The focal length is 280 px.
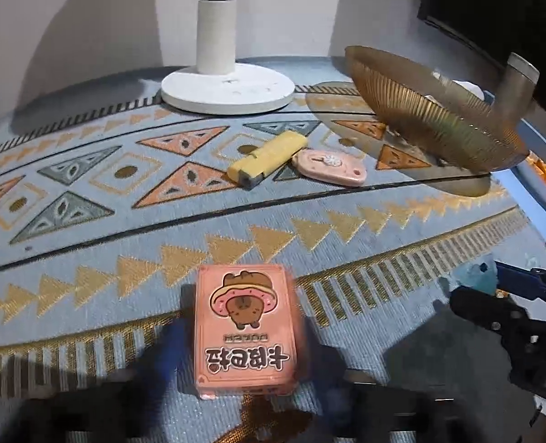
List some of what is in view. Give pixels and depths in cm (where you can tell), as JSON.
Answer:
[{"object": "pink card box", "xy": [245, 331], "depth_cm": 10.3}, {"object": "grey cylinder", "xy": [516, 88]}]

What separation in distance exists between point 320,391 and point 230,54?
34.8 cm

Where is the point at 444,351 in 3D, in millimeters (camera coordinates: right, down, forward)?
(101, 70, 126)

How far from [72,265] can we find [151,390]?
87mm

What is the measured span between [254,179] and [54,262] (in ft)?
0.458

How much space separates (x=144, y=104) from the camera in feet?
0.894

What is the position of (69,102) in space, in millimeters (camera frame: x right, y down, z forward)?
(-263, -170, 276)

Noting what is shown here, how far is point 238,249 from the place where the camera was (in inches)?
6.09

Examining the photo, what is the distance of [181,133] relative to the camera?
233 millimetres

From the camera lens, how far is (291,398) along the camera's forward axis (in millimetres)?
103

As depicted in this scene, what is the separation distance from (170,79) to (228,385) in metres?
0.326

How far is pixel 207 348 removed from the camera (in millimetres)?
96

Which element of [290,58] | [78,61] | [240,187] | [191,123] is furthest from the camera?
[290,58]

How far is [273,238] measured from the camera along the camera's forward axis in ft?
0.537

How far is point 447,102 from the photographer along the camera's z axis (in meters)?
0.371

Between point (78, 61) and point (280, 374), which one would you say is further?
point (78, 61)

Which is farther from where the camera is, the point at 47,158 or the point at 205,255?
the point at 47,158

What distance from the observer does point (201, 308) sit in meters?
0.106
